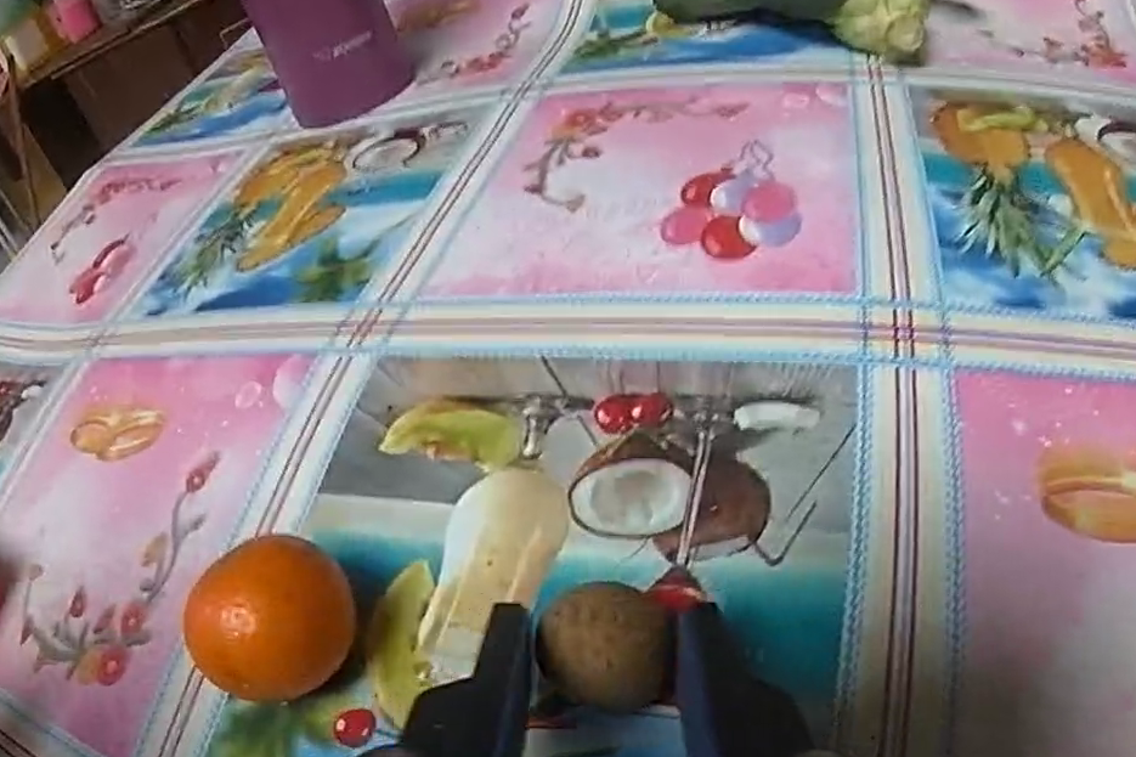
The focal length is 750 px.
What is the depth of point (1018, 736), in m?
0.11
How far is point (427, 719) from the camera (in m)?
0.09
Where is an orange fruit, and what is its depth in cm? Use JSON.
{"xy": [273, 615], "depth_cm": 12.3}
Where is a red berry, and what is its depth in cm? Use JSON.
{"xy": [354, 724], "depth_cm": 13.5}
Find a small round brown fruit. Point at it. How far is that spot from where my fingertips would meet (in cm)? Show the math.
Where the fingertips would meet: at (604, 649), depth ≈ 12.9 cm
Small round brown fruit: at (604, 637), depth ≈ 11.7 cm
Ahead = object depth − fingertip depth = 11.7 − 12.9 = -1.2 cm
Right of the fingertips ≈ 0.0 cm
Down from the fingertips ≈ -0.6 cm
Straight-line distance = √(ahead² + right² + down²) = √((-1.2)² + 0.0² + (-0.6)²) = 1.3 cm
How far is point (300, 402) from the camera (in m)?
0.20
